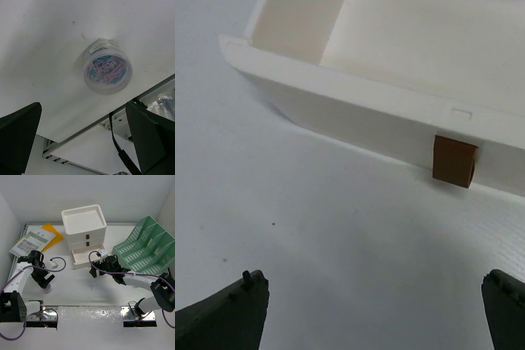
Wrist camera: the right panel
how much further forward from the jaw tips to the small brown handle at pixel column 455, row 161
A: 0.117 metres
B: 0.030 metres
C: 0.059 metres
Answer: C
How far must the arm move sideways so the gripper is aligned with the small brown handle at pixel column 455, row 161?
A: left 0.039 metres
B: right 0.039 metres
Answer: B
